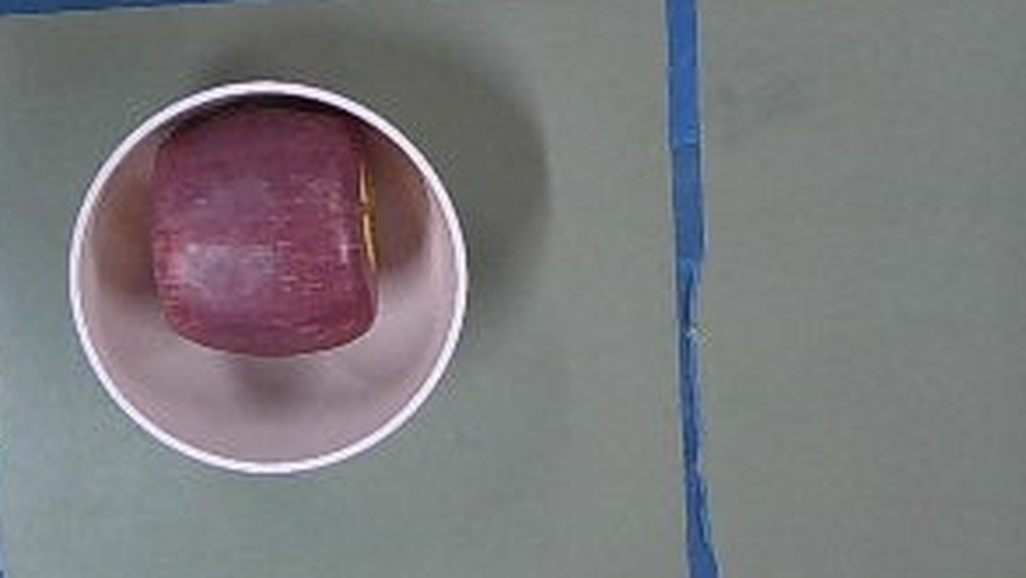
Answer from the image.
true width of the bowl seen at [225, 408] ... 11.9 centimeters
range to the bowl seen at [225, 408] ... 51.4 centimeters
